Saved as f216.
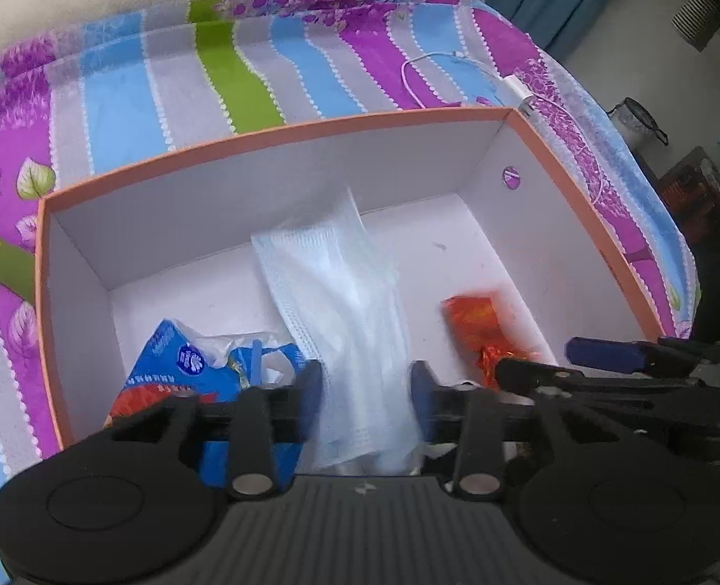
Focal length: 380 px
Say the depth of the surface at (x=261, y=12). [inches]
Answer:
14.9 inches.
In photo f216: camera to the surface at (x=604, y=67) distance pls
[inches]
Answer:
59.2 inches.
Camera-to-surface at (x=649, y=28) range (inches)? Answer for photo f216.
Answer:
45.4 inches.
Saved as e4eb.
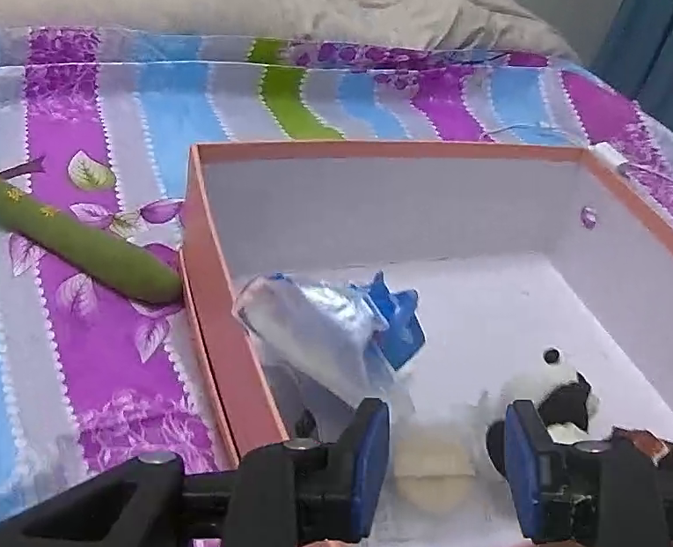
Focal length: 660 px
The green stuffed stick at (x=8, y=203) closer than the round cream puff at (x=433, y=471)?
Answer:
No.
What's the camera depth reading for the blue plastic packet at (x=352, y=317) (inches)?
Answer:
11.0 inches.
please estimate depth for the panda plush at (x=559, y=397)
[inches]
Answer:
15.0 inches.
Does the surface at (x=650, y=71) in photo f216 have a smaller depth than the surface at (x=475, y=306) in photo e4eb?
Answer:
No.
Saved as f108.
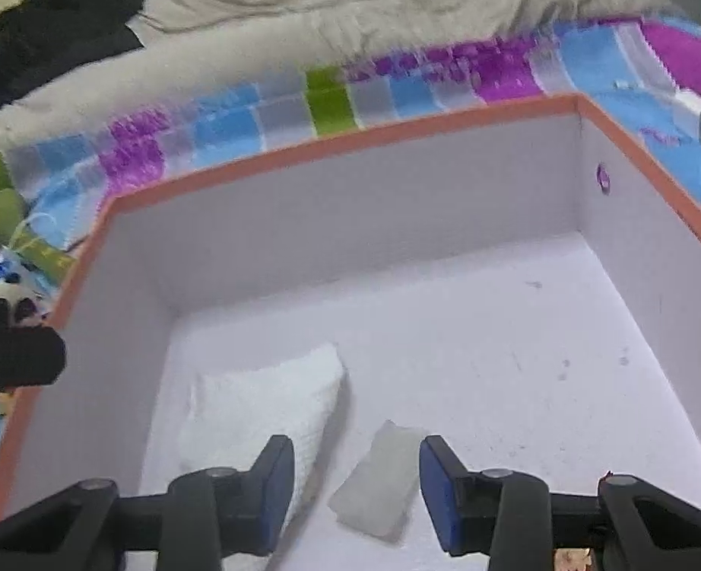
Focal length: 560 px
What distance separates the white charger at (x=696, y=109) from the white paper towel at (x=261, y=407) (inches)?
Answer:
19.1 inches.
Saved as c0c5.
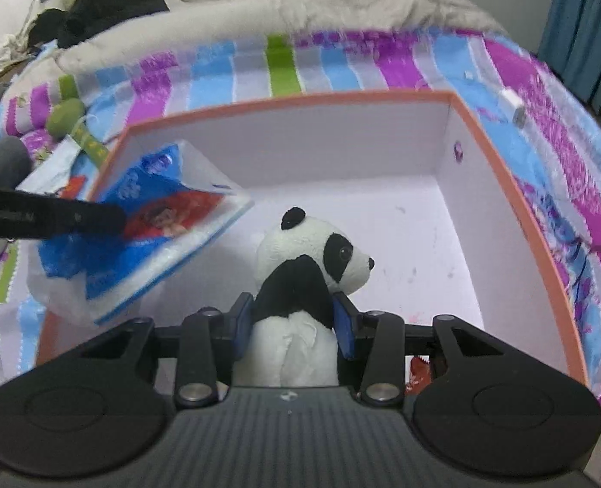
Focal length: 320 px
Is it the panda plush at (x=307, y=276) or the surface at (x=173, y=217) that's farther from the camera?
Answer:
The surface at (x=173, y=217).
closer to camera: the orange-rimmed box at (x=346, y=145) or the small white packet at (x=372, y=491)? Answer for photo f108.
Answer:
The small white packet.
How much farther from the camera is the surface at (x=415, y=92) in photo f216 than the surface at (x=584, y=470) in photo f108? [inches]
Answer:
5.9 inches.
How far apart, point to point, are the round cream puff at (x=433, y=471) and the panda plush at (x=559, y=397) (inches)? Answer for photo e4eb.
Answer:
3.6 inches.
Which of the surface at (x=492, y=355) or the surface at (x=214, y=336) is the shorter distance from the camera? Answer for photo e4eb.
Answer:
The surface at (x=214, y=336).
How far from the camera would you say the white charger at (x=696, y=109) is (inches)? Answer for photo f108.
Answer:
18.3 inches.
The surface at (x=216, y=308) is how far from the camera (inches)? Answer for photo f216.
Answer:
10.5 inches.
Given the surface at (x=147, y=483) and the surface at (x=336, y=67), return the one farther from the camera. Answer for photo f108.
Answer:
The surface at (x=336, y=67).
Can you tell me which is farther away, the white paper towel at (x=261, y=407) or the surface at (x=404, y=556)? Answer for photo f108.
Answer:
The white paper towel at (x=261, y=407).
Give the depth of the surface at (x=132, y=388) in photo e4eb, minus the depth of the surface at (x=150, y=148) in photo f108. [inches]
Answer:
-9.1 inches.
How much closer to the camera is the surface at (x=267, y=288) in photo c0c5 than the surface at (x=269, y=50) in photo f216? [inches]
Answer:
10.0 inches.
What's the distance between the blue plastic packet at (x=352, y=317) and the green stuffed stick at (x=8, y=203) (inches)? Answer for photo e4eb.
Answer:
13.3 inches.
